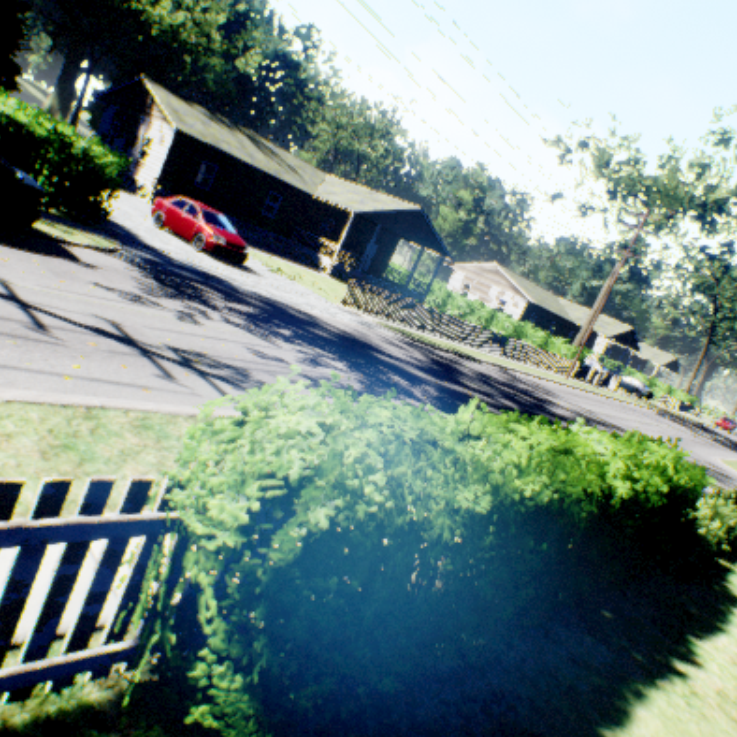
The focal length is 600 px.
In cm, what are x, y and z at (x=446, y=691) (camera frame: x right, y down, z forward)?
(60, 240, 454)

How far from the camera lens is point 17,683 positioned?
3027mm

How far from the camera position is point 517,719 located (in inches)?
173

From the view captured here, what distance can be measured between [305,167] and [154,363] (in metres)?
38.7

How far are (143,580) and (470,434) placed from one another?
108 inches

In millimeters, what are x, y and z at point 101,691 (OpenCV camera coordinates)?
(-1432, 1746, 3439)

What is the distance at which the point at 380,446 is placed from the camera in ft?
11.4

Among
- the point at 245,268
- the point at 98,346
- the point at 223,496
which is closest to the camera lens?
the point at 223,496

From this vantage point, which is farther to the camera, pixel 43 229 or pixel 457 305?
pixel 457 305

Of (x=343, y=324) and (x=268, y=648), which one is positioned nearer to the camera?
(x=268, y=648)

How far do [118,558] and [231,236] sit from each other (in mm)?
21579

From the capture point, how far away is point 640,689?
5.66m

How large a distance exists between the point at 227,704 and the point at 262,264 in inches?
1059

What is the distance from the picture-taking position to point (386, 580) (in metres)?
3.35

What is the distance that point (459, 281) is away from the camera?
216ft

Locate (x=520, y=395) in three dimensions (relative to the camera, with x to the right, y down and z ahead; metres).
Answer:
(5.85, 1.00, 22.40)

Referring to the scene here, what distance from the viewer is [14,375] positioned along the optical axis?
6.74 metres

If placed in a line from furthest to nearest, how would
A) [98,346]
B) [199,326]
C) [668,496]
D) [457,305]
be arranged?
1. [457,305]
2. [199,326]
3. [98,346]
4. [668,496]

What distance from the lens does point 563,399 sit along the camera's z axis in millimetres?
27574

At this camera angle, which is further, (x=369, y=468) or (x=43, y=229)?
(x=43, y=229)

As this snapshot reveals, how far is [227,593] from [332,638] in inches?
24.6

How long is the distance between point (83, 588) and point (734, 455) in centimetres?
4424

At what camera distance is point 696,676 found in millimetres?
6366
